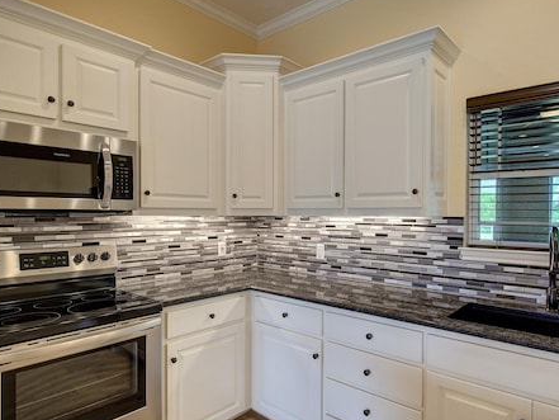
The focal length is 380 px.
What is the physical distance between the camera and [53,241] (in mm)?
2129

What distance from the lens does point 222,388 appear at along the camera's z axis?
230 centimetres

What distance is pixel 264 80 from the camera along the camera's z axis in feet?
8.52

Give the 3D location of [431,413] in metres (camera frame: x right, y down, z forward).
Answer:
(0.68, 0.90, 1.64)

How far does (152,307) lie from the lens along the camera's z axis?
6.37 feet

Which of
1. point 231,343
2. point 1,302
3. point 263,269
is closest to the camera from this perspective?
point 1,302

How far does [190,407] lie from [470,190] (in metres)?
1.99

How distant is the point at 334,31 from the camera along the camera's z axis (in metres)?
2.74

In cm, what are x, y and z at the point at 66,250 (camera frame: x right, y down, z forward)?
(-113, 22, 212)

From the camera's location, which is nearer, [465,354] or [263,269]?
[465,354]

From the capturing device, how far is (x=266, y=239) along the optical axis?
10.3 ft

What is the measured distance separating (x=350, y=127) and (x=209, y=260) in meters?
1.41

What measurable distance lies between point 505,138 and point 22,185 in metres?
2.39

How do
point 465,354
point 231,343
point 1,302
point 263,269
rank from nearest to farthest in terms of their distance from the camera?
1. point 465,354
2. point 1,302
3. point 231,343
4. point 263,269

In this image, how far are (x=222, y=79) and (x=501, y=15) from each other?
1.68 m

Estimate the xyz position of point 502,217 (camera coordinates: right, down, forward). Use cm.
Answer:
(122, 4, 201)

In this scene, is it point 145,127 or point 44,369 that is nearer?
point 44,369

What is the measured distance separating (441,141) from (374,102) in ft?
1.42

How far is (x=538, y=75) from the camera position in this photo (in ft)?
6.09

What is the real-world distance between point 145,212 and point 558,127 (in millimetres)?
2229

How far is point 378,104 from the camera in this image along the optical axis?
6.93ft

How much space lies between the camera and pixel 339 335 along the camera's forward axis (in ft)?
6.51
